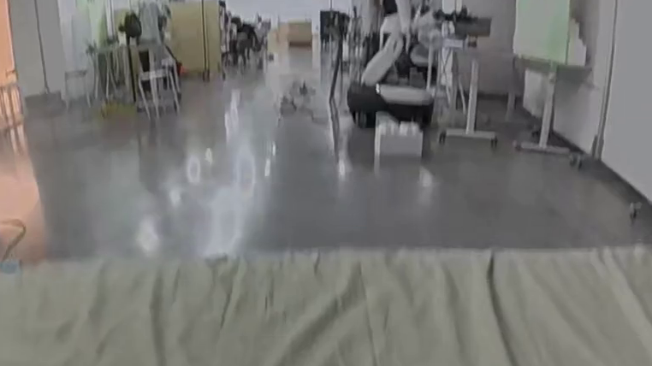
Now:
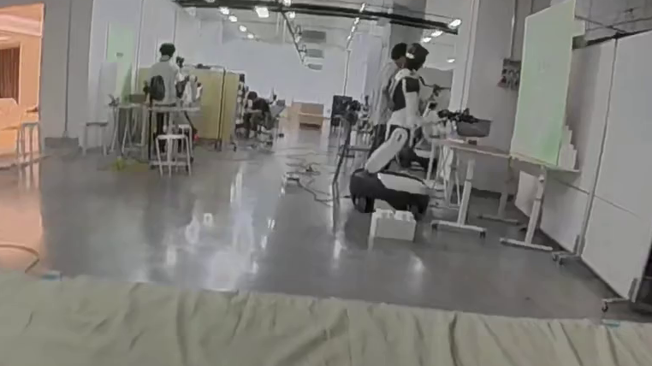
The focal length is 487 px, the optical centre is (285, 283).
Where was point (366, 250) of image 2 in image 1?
[372, 170]
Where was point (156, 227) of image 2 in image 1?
[153, 172]
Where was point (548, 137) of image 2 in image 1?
[554, 33]
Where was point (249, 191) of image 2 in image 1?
[244, 119]
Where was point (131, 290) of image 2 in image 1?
[99, 274]
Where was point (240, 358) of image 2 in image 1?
[230, 357]
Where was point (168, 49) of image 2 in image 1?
out of view
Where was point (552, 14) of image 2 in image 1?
out of view
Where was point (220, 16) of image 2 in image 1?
out of view
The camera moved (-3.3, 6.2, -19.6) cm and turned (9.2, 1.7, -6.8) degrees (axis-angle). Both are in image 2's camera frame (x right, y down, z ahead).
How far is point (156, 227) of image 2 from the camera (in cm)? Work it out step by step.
Match in image 1: (153, 172)
Lens distortion: small
With the camera's turn undone = (153, 172) rotated by (-9.2, -1.7, 6.8) degrees = (150, 236)
Disparity in y = 236 - 227 = 9 px, too small to triangulate
Depth by eye ≈ 345.8 cm
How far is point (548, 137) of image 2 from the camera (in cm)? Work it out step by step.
Match in image 1: (554, 33)
Lens distortion: too large to triangulate
Depth by eye ≈ 351.1 cm
